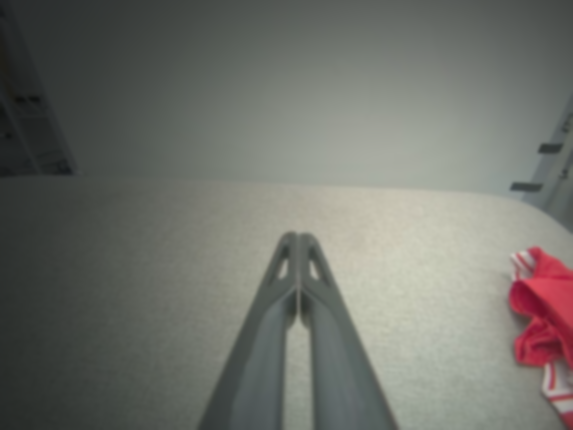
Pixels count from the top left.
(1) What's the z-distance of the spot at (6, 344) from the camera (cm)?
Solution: 25.3 cm
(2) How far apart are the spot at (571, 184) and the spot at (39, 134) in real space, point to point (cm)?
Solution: 319.8 cm
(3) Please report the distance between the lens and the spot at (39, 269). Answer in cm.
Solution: 32.6 cm
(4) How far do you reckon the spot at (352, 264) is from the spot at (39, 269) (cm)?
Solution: 35.3 cm
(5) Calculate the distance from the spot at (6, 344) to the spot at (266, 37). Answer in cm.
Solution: 59.2 cm
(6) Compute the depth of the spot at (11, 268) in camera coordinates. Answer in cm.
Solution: 32.8 cm
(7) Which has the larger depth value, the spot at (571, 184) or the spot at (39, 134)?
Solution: The spot at (39, 134)
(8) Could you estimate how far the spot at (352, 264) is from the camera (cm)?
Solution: 32.5 cm
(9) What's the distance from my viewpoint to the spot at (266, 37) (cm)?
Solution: 56.0 cm
